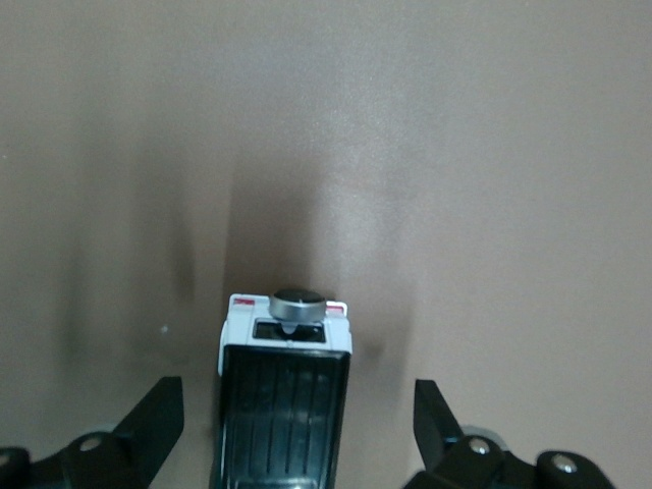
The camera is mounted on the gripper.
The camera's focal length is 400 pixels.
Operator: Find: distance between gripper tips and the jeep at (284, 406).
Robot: 33 mm
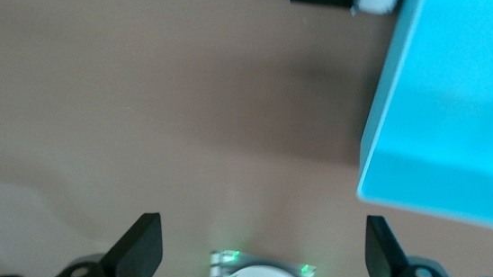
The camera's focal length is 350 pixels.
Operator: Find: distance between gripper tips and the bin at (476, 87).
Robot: 387 mm
